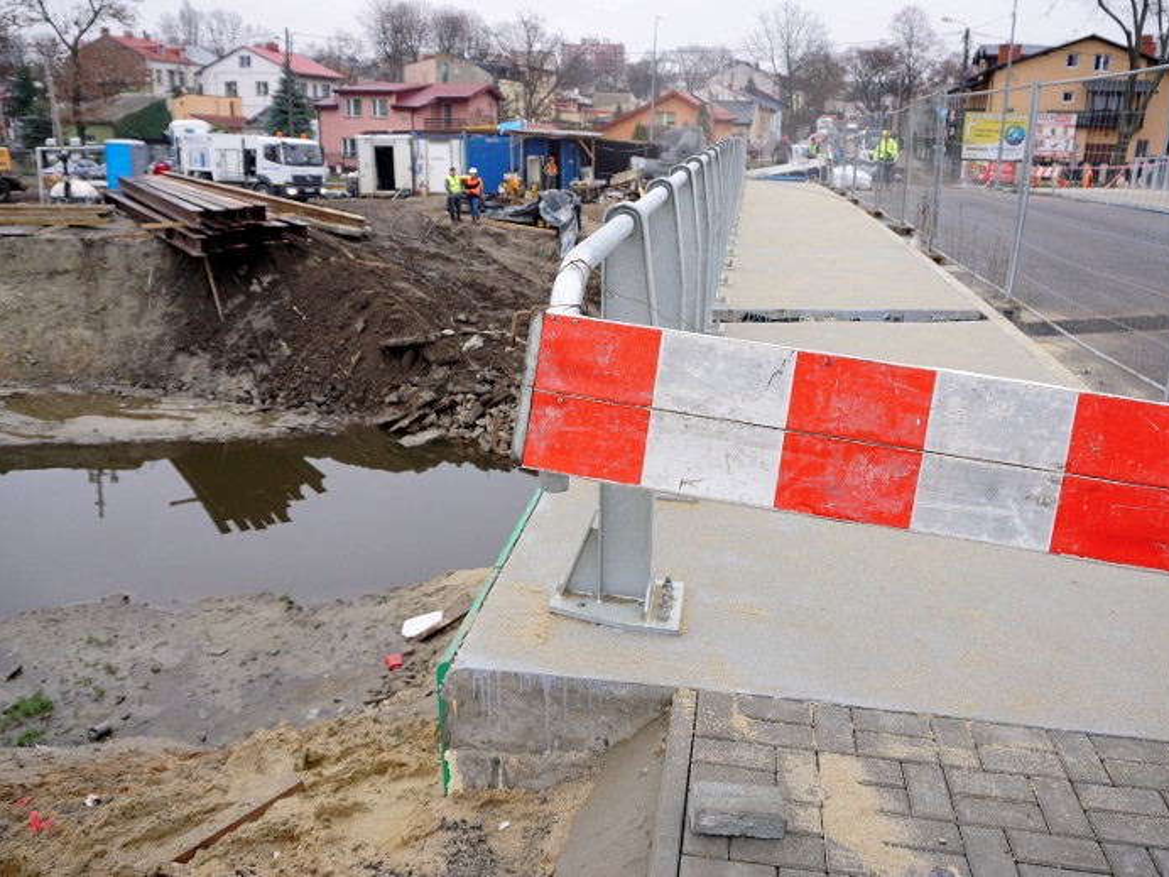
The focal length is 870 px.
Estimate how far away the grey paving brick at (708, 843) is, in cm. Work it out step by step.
Endpoints: (684, 839), (729, 853)
Physical size: about 13.2 cm
Apparent size = sqrt((729 - 684)^2 + (853 - 839)^2) = 47 px
Distance from the camera = focal length * physical size / apparent size = 870 * 13.2 / 47 = 244.3 cm
